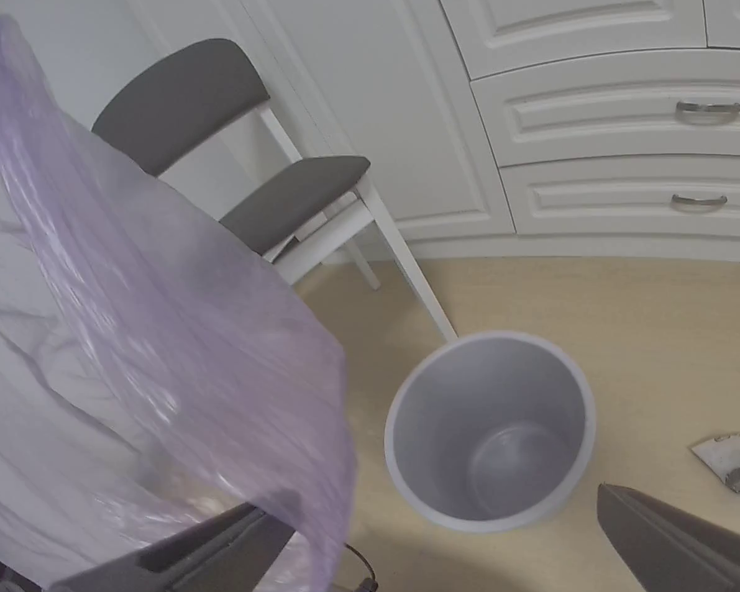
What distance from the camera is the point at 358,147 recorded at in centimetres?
76.8

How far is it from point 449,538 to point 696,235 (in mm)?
761

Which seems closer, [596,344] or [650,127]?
[650,127]

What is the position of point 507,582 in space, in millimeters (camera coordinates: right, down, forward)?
(178, 410, 323)

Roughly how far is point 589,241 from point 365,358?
0.614 meters

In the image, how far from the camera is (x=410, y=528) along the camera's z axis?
46.2 centimetres

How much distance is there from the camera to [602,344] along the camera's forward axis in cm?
49.7

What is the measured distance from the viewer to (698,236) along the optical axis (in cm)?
44.6

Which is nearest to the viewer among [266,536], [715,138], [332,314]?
[266,536]

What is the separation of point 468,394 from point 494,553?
25.4 cm

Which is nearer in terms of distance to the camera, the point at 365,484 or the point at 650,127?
the point at 650,127

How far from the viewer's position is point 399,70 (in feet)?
1.867

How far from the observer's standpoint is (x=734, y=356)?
32.3 centimetres

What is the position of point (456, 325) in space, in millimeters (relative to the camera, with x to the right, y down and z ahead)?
(202, 68, 731)

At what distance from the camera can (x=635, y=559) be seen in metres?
0.047

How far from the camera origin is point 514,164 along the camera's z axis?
591 mm

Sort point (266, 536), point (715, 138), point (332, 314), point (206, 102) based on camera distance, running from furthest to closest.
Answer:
point (332, 314), point (206, 102), point (715, 138), point (266, 536)

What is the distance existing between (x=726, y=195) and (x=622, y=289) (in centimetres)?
28.6

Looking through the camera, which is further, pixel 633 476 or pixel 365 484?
pixel 365 484

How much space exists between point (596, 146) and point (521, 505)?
2.063 ft

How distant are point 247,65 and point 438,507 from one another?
860mm

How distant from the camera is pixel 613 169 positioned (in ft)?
1.558

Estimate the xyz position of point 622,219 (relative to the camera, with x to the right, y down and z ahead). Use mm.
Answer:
(508, -174, 532)
